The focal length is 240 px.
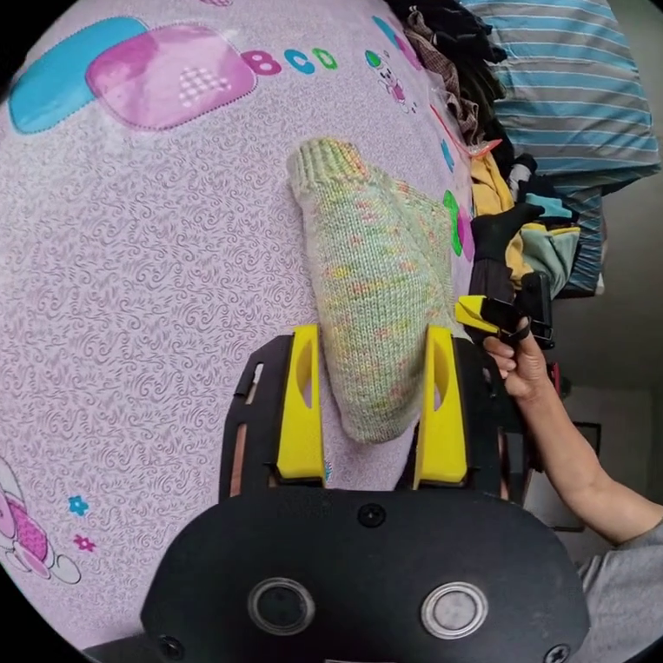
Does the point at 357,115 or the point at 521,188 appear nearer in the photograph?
the point at 357,115

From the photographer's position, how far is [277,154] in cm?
17.2

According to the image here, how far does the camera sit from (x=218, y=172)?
14.3cm

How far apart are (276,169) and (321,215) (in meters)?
0.07

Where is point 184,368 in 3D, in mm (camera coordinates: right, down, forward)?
(-91, 22, 136)

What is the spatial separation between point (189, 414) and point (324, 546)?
129mm

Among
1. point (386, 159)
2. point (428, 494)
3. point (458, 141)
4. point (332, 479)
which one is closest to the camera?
point (428, 494)

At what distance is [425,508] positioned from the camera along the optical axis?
0.05 meters

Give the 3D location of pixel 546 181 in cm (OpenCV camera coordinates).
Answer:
(92.9, -68.3, 68.3)

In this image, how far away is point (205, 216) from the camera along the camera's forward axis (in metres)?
0.14

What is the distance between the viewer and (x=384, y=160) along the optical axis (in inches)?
10.85

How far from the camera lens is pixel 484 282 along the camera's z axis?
46.6 centimetres

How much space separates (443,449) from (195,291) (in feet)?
0.50

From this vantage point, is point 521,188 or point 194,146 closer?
point 194,146

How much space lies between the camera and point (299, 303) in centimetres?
19.4

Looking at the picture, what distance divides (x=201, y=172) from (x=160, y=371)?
130 mm

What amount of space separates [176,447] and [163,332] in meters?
0.07

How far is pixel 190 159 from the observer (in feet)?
0.42

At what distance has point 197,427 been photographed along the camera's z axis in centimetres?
13.9

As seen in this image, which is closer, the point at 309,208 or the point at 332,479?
the point at 309,208

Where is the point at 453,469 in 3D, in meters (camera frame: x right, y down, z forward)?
(0.034, 0.041, 0.059)

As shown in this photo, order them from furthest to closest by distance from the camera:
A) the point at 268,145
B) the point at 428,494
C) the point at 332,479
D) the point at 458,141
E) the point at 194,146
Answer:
the point at 458,141 → the point at 332,479 → the point at 268,145 → the point at 194,146 → the point at 428,494

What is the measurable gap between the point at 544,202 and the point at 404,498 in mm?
1113
